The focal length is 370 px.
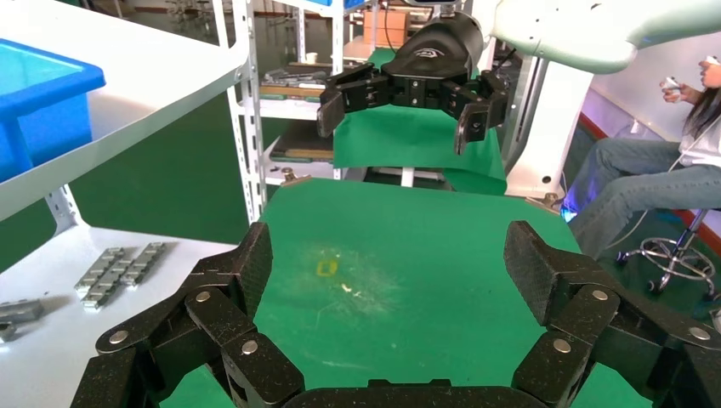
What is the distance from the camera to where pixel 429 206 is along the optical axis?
0.746m

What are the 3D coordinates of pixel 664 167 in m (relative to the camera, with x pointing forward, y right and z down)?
(1.673, 1.383, -0.187)

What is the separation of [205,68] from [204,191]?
178.6cm

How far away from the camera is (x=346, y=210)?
712 millimetres

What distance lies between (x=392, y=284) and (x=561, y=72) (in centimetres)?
154.0

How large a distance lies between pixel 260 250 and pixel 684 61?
324.2cm

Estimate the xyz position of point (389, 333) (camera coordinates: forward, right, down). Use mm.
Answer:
(483, 37, 164)

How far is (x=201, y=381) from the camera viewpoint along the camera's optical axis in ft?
1.356

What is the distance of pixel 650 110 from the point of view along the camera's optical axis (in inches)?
103.39

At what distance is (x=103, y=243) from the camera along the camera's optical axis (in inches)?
30.10

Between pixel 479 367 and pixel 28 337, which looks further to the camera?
pixel 28 337

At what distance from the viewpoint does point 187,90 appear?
457 mm

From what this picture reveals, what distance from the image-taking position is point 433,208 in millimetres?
739

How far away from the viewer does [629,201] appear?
4.977 feet

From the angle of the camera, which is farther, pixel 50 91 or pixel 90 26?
pixel 90 26

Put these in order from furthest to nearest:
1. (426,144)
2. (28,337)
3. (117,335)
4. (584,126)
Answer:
1. (584,126)
2. (426,144)
3. (28,337)
4. (117,335)

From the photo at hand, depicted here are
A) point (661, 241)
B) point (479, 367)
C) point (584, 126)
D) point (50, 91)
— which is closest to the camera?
point (50, 91)

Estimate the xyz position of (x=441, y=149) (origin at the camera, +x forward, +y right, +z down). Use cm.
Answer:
(134.6, 29.1, -21.7)

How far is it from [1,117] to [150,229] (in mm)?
1829

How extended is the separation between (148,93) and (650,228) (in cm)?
262.7

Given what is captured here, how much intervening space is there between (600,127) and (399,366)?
3.596m

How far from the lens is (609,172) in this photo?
5.889 feet

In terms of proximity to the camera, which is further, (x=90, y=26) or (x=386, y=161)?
(x=386, y=161)
